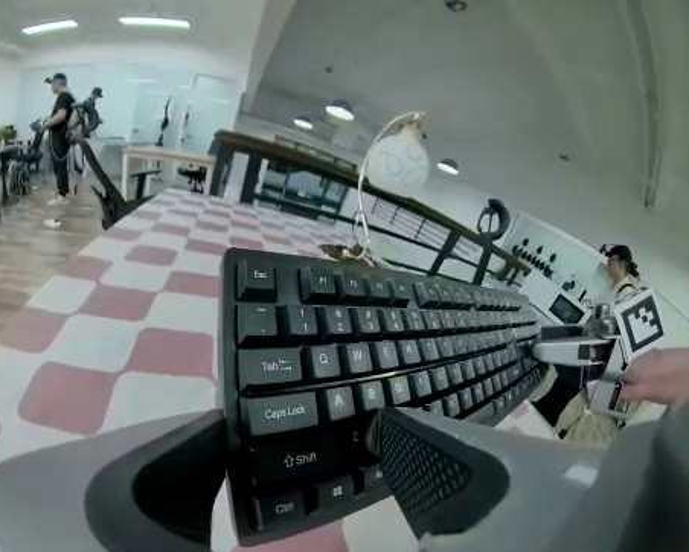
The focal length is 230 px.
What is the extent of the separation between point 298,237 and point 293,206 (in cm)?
46.8

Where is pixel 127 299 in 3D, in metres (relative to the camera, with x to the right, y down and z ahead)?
(-0.270, 0.026, 0.213)

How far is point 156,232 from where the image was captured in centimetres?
38.7

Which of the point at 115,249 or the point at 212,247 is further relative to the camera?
the point at 212,247

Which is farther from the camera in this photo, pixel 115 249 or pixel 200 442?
pixel 115 249

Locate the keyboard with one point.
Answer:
(401, 337)

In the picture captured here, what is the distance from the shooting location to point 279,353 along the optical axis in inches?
3.94

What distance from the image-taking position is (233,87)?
145.90 inches

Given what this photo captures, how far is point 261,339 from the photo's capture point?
0.099 meters

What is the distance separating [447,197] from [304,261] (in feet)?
22.478

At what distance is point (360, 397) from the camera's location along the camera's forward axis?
109mm

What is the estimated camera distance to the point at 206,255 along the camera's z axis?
388mm

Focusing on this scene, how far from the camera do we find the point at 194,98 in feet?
11.160

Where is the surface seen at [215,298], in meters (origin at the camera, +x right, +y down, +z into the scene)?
(-0.182, 0.030, 0.294)

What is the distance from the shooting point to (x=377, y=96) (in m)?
4.486

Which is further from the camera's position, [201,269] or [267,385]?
[201,269]

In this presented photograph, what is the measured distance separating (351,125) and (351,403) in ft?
23.895

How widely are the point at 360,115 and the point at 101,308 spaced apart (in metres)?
6.738
